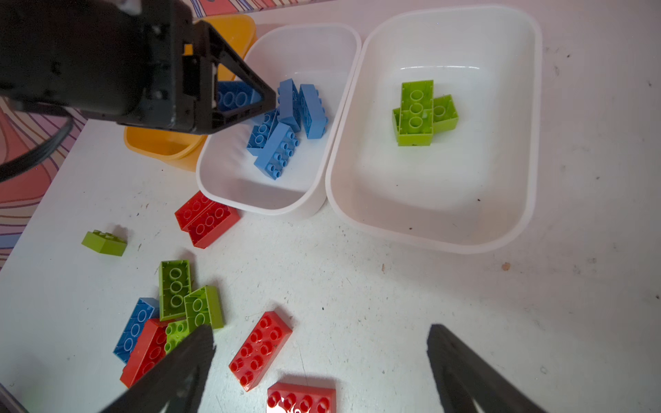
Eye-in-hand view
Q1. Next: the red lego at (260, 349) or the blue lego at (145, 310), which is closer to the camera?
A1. That's the red lego.

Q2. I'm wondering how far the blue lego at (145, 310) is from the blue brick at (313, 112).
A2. About 0.317 metres, straight-line.

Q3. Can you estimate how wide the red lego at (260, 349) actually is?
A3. I'd put it at 0.034 metres.

